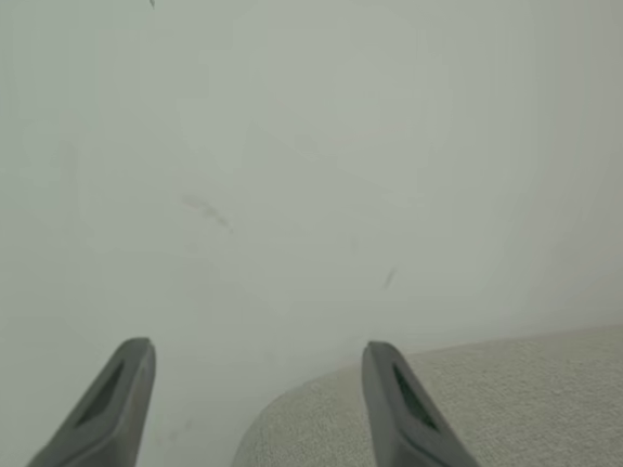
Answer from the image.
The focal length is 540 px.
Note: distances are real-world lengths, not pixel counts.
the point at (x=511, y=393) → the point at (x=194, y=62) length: 13.0 inches
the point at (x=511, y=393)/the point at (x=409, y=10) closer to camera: the point at (x=511, y=393)
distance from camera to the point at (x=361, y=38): 17.7 inches
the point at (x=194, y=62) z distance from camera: 16.8 inches
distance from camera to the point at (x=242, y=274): 18.8 inches
